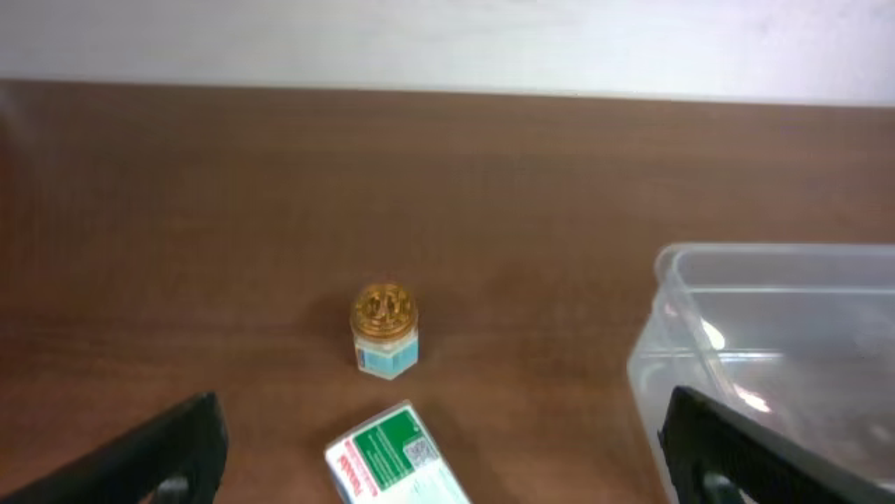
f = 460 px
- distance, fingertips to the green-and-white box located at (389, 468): 155 mm
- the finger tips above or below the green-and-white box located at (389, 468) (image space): above
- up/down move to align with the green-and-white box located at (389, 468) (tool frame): 125 mm down
